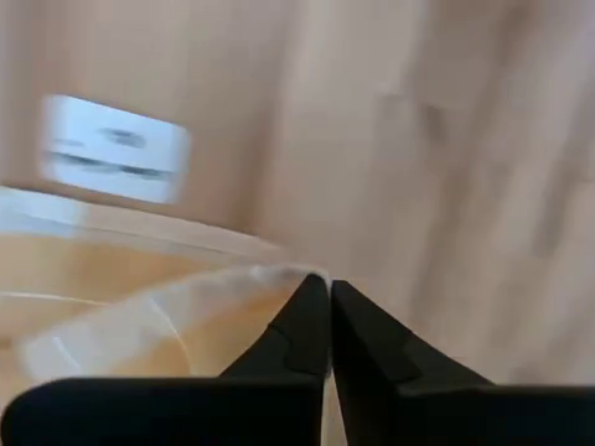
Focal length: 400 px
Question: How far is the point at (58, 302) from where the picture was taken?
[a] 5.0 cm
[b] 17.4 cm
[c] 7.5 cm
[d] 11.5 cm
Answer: b

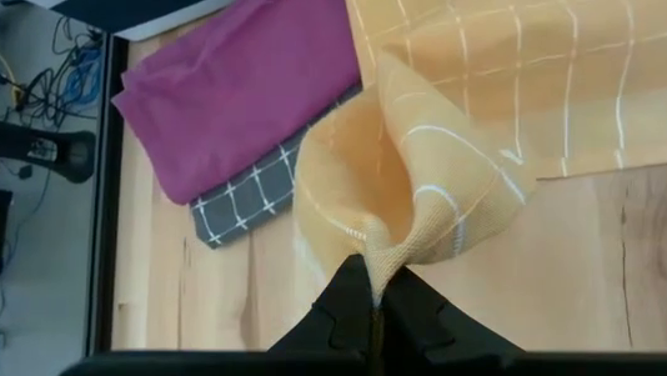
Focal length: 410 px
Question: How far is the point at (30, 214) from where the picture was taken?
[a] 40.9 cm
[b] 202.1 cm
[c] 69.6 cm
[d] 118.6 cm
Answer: b

